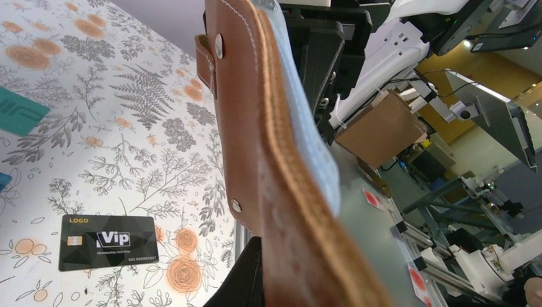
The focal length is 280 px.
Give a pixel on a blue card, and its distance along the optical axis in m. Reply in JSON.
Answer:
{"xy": [2, 181], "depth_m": 0.241}

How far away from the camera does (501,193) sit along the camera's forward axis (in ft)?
9.861

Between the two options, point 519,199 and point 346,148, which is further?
point 519,199

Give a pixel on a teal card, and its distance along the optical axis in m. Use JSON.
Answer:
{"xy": [19, 110], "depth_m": 0.291}

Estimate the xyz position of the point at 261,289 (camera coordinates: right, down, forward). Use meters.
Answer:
(-0.003, 0.035, 0.071)

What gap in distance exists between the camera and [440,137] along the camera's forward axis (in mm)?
5240

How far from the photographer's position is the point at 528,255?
2.714ft

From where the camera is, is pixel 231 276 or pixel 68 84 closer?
pixel 231 276

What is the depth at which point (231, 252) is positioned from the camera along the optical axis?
0.356 meters

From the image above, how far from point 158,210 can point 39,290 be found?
12.9cm

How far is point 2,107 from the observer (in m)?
0.282

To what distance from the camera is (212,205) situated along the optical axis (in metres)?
0.388

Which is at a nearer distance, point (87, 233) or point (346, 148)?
point (87, 233)

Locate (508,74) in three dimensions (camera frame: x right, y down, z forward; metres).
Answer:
(3.666, -1.212, 4.245)

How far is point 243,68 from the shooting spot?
0.083 meters

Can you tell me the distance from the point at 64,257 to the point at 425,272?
753 mm

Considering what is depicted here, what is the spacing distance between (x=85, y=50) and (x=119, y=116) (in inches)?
5.40

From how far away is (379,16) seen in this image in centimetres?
24.4

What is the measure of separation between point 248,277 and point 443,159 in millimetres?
5903
